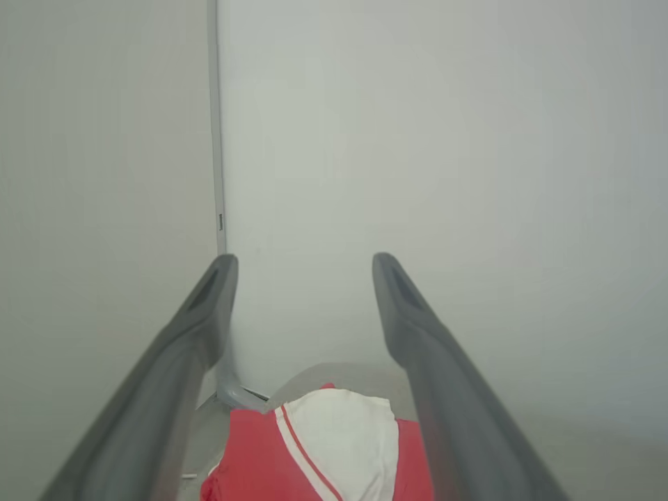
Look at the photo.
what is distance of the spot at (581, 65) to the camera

about 46.0 centimetres

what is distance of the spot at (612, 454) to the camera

about 37.4 centimetres

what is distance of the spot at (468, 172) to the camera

about 55.5 centimetres

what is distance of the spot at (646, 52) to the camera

about 42.6 centimetres

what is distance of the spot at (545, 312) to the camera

about 55.3 centimetres

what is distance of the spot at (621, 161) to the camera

about 46.6 centimetres

